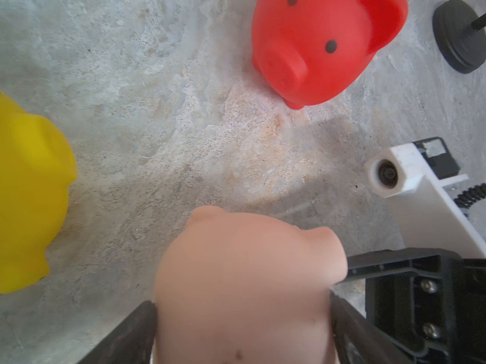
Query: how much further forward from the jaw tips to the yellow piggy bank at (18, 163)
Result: 16 millimetres
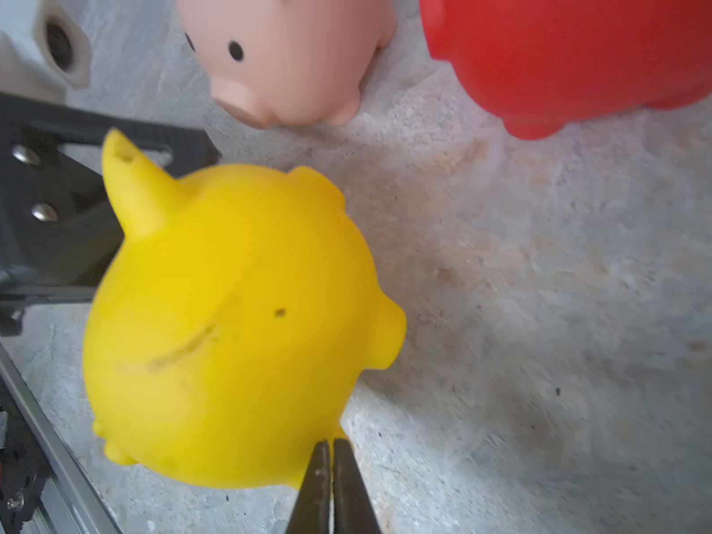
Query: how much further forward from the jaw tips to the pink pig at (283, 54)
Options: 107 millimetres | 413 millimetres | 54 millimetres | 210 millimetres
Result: 107 millimetres
